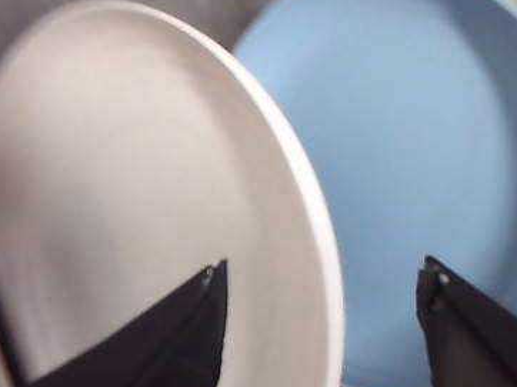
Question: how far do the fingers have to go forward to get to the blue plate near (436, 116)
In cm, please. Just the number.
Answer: 17.8

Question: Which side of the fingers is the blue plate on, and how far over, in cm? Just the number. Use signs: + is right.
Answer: +5.3

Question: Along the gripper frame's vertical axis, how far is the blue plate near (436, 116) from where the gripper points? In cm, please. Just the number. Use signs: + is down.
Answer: +2.1

